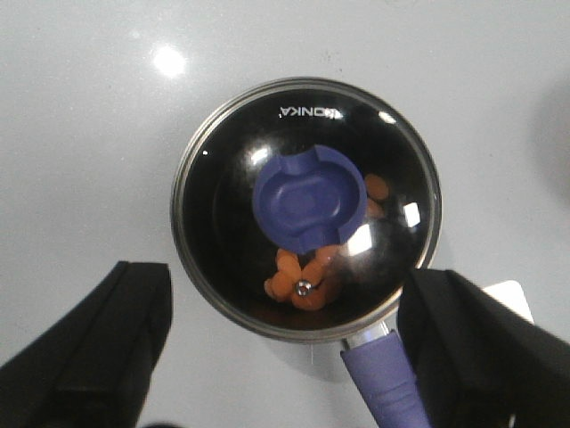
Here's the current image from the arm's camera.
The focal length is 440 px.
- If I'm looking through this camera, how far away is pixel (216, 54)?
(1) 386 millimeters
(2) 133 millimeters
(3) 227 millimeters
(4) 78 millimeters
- (1)
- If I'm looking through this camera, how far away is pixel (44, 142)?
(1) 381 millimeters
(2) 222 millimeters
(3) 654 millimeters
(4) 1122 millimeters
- (1)
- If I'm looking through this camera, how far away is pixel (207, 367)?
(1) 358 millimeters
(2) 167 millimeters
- (1)
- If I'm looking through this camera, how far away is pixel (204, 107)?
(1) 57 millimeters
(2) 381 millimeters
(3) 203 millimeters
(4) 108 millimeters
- (2)
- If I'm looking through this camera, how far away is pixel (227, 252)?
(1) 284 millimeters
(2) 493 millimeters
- (1)
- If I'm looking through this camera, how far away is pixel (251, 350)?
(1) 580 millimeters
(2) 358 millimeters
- (2)
